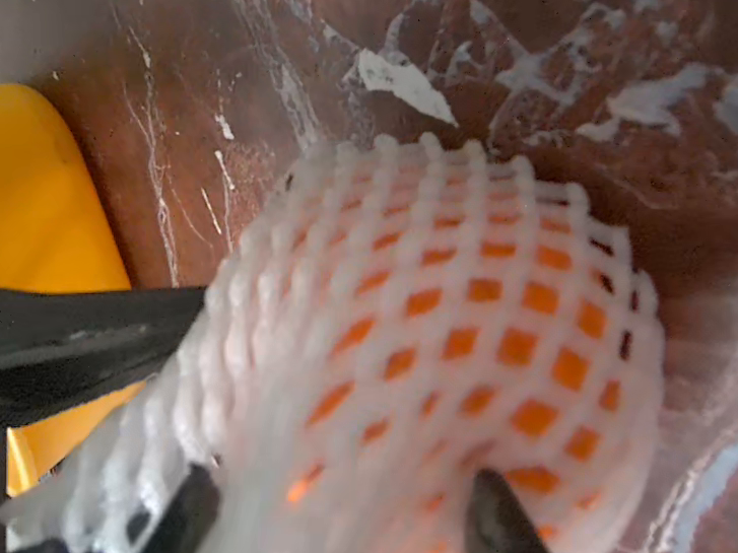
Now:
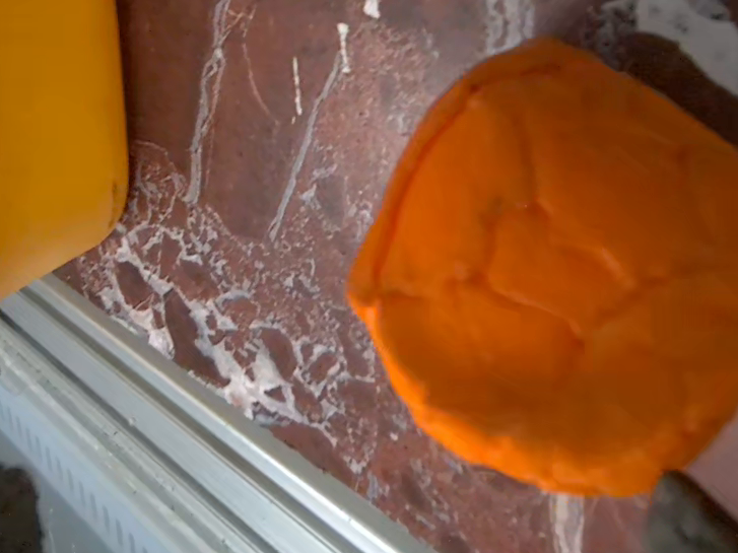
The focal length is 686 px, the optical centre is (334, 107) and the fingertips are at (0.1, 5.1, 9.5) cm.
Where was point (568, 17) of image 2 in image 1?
[328, 96]
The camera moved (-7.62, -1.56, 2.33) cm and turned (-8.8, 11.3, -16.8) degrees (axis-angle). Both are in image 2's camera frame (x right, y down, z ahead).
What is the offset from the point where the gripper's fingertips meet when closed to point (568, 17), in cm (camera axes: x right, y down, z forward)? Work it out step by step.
In image 1: (328, 96)
Lens distortion: small
With the camera's turn undone = (328, 96) rotated by (8.8, -11.3, 16.8) degrees = (211, -32)
Parallax in x = 211 - 568 = -357 px
Pixels from centre = 211 - 334 = -123 px
Depth = (focal length * move right - pixels from centre * move ahead) / parallax = (686 * (-7.62) - (-123) * 2.33) / (-357) = (-5227.32 - (-286.59)) / (-357) = -4940.73 / (-357) = 13.8 cm
Right of the camera = (x - centre x) * depth / focal length = (568 - 334) * 13.8 / 686 = 4.7 cm
Down from the camera = (y - centre y) * depth / focal length = (17 - 107) * 13.8 / 686 = -1.8 cm
From the fingertips = (right, down, depth) - fingertips = (4.7, -1.8, 13.8) - (0.1, 5.1, 9.5) = (4.6, -6.9, 4.3) cm
Between the fingers? no
